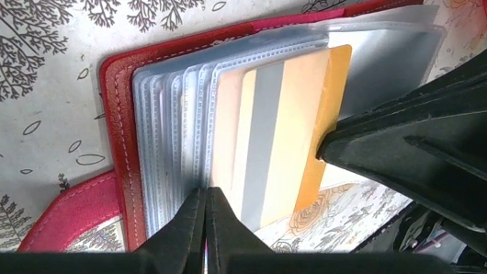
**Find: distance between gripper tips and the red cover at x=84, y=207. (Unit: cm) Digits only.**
4.4

